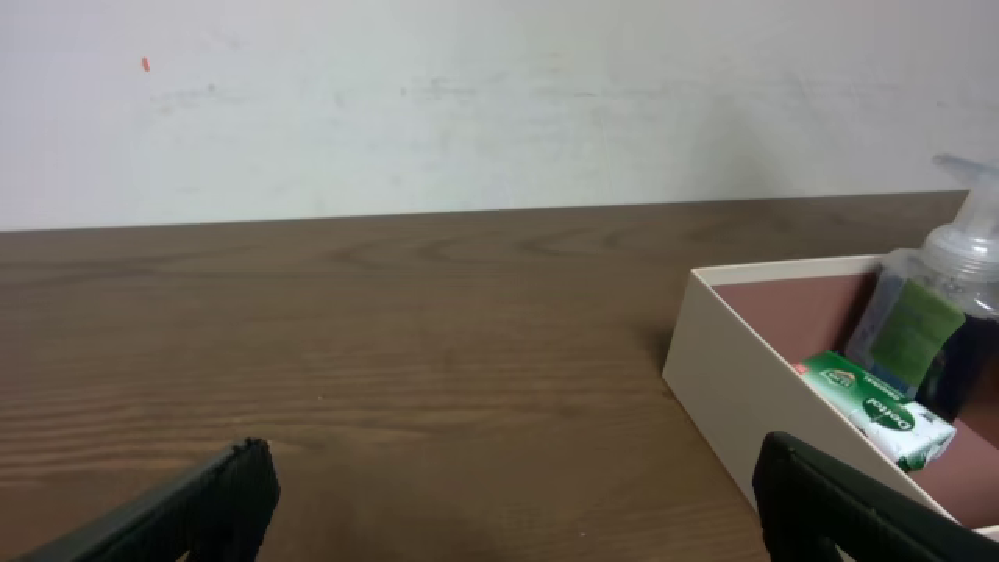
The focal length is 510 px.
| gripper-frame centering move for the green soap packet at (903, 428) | right: 22.9 centimetres, then down: 13.0 centimetres |
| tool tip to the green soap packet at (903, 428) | 30.3 centimetres |
